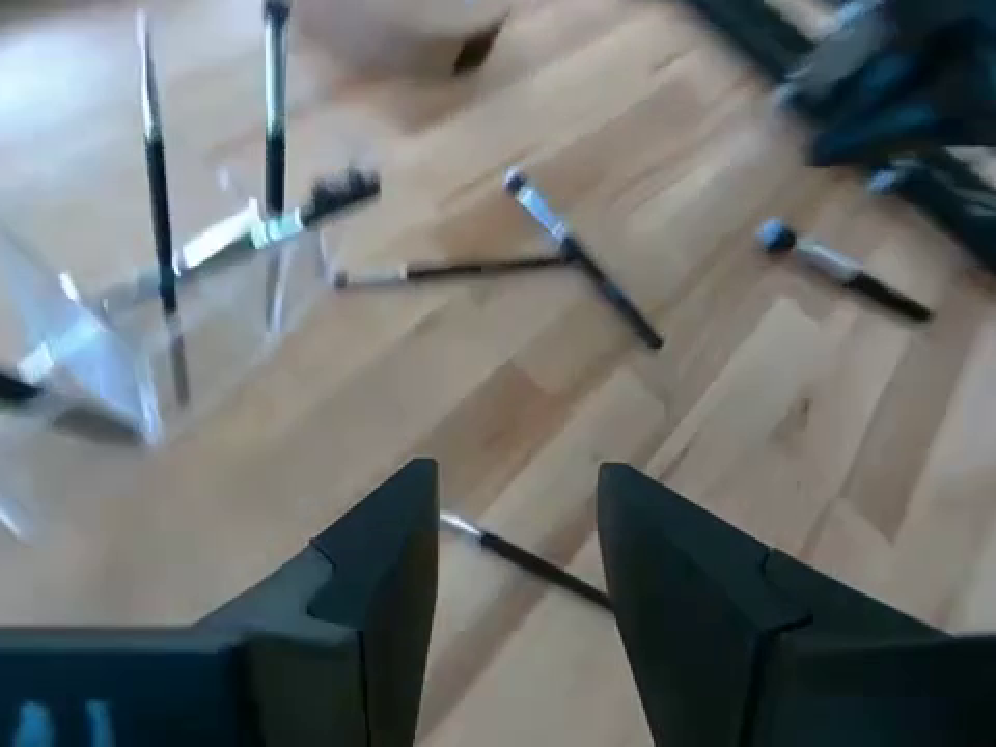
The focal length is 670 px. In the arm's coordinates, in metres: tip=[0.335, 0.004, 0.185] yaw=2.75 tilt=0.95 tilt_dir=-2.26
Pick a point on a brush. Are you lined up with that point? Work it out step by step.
Brush: pixel (526, 561)
Spot straight below the gripper: (316, 665)
Offset right in the picture ≈ 0.088 m
Offset up in the picture ≈ 0.047 m
Picture right, in the arm's axes = (cos(yaw), sin(yaw)) = (cos(2.75), sin(2.75)) = (-0.924, 0.382)
Picture up, in the arm's axes = (-sin(yaw), cos(yaw)) = (-0.382, -0.924)
Move = offset right × picture right + offset up × picture up = 0.088 × (-0.924, 0.382) + 0.047 × (-0.382, -0.924) = (-0.099, -0.010) m
New position = tip + move = (0.335, 0.004) + (-0.099, -0.010) = (0.236, -0.006) m
Distance to move = √((-0.099)² + (-0.010)²) = 0.100 m
Lined up (within 0.02 m)? 0.100 ≥ 0.02, so no
